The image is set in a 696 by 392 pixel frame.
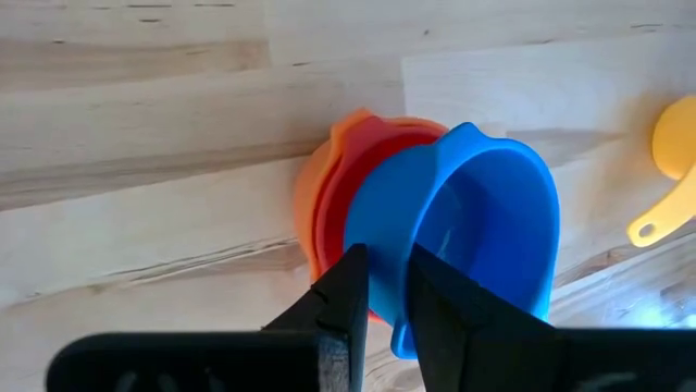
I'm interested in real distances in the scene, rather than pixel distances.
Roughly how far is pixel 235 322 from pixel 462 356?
0.147 m

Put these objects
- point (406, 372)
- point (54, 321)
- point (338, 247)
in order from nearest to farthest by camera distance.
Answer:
point (338, 247) → point (54, 321) → point (406, 372)

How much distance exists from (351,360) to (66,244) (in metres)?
0.150

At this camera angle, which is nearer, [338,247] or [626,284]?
[338,247]

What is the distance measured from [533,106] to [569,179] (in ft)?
0.212

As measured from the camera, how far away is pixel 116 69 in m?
0.143

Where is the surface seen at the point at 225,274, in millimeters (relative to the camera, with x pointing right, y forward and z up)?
(-64, 174, -39)

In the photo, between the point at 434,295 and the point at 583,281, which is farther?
the point at 583,281

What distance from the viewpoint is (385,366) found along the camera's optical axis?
21.9cm

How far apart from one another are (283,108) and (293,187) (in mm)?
39

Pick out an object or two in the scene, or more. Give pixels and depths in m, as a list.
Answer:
- blue cup [479, 228]: 0.145 m
- red cup [343, 207]: 0.125 m

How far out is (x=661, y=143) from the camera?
270mm

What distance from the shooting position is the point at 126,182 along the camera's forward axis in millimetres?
151

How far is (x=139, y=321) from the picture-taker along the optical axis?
0.535 feet

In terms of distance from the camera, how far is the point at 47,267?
0.147 metres

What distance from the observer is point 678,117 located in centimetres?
26.1

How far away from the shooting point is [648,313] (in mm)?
319

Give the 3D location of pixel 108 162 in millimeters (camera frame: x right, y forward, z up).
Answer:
(-104, 148, 14)
